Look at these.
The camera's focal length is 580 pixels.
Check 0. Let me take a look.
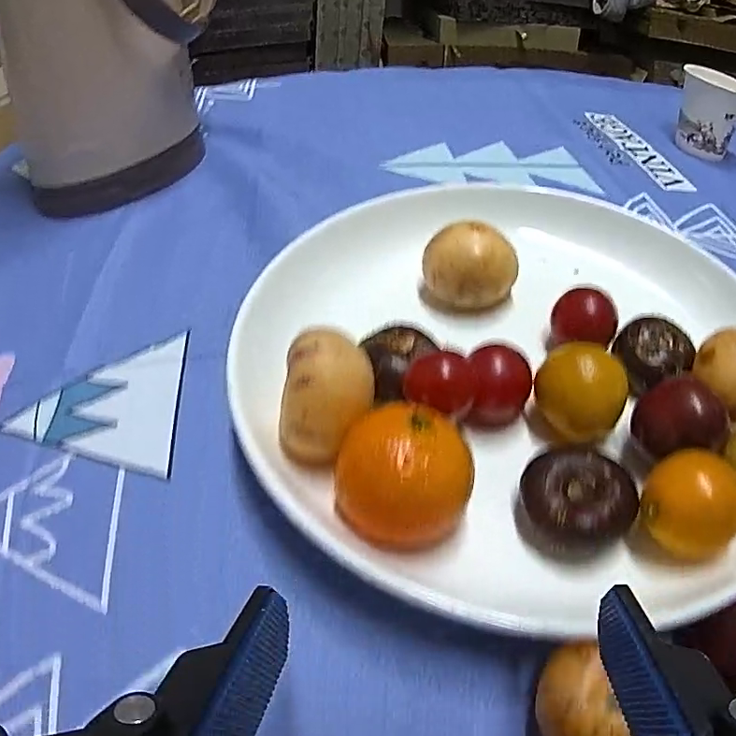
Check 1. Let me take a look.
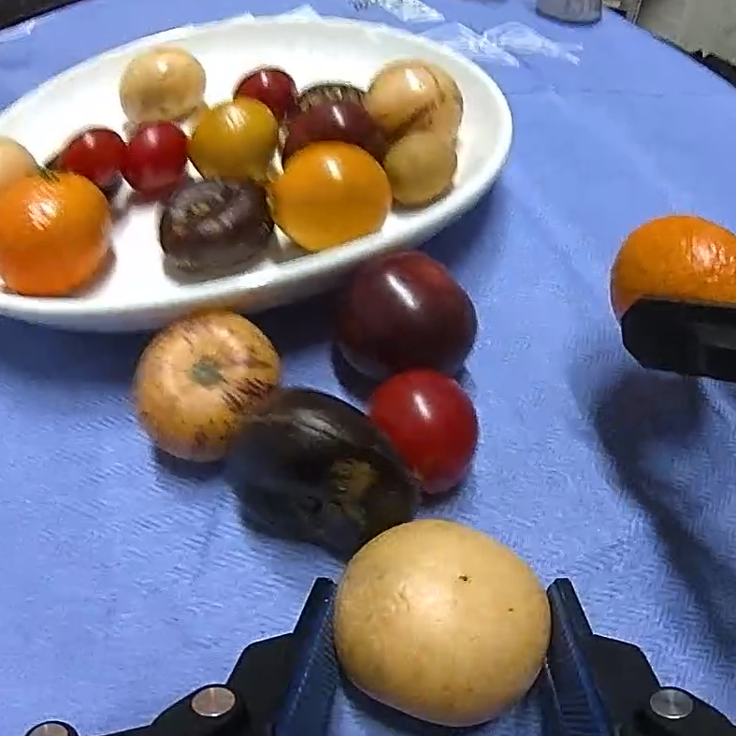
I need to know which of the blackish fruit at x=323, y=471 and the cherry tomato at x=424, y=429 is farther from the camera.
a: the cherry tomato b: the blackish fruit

a

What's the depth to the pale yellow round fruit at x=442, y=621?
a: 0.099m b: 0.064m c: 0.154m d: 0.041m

a

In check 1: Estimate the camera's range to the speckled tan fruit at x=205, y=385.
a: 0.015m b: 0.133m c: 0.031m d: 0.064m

b

